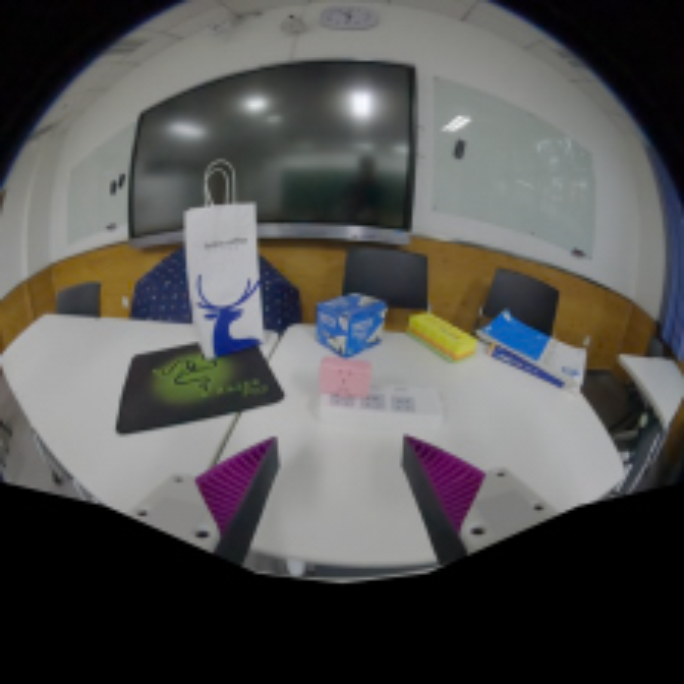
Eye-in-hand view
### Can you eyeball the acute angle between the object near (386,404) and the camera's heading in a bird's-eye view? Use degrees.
89 deg.

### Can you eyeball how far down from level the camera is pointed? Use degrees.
29 deg.

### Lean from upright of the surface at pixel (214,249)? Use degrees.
4 deg.

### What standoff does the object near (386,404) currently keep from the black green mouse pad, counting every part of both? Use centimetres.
8cm.

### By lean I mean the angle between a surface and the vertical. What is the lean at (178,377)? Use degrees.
89 deg.

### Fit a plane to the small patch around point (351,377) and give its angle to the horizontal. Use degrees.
85 deg.

